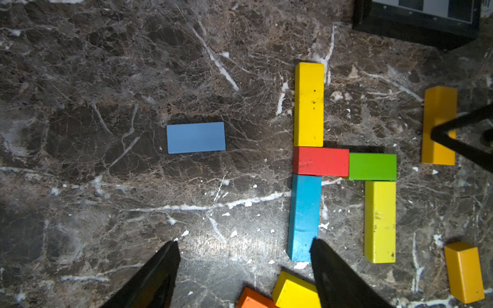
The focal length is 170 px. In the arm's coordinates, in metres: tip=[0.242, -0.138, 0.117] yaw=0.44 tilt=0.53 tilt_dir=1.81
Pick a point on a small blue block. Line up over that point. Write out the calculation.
Small blue block: pixel (201, 137)
Spot straight below the gripper: (232, 201)
Error right in the picture ≈ -0.033 m
Error up in the picture ≈ 0.068 m
Picture right, in the arm's axes = (cos(yaw), sin(yaw)) = (cos(0.44), sin(0.44)) = (0.905, 0.426)
Picture up, in the arm's axes = (-sin(yaw), cos(yaw)) = (-0.426, 0.905)
Move = error right × picture right + error up × picture up = -0.033 × (0.905, 0.426) + 0.068 × (-0.426, 0.905) = (-0.059, 0.047) m
Target = tip + move = (0.242, -0.138) + (-0.059, 0.047) = (0.183, -0.091) m
Distance to move = √((-0.059)² + 0.047²) = 0.075 m
Lined up already (within 0.02 m)? 0.075 ≥ 0.02, so no
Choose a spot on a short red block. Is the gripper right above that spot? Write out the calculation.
Short red block: pixel (319, 162)
Spot straight below the gripper: (232, 201)
Error right in the picture ≈ 0.097 m
Error up in the picture ≈ 0.043 m
Picture right, in the arm's axes = (cos(yaw), sin(yaw)) = (cos(0.44), sin(0.44)) = (0.905, 0.426)
Picture up, in the arm's axes = (-sin(yaw), cos(yaw)) = (-0.426, 0.905)
Move = error right × picture right + error up × picture up = 0.097 × (0.905, 0.426) + 0.043 × (-0.426, 0.905) = (0.069, 0.080) m
Target = tip + move = (0.242, -0.138) + (0.069, 0.080) = (0.311, -0.058) m
Distance to move = √(0.069² + 0.080²) = 0.106 m
Lined up (within 0.02 m)? 0.106 ≥ 0.02, so no
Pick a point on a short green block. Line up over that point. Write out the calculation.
Short green block: pixel (370, 166)
Spot straight below the gripper: (232, 201)
Error right in the picture ≈ 0.159 m
Error up in the picture ≈ 0.038 m
Picture right, in the arm's axes = (cos(yaw), sin(yaw)) = (cos(0.44), sin(0.44)) = (0.905, 0.426)
Picture up, in the arm's axes = (-sin(yaw), cos(yaw)) = (-0.426, 0.905)
Move = error right × picture right + error up × picture up = 0.159 × (0.905, 0.426) + 0.038 × (-0.426, 0.905) = (0.128, 0.102) m
Target = tip + move = (0.242, -0.138) + (0.128, 0.102) = (0.370, -0.036) m
Distance to move = √(0.128² + 0.102²) = 0.164 m
Lined up already (within 0.02 m)? 0.164 ≥ 0.02, so no
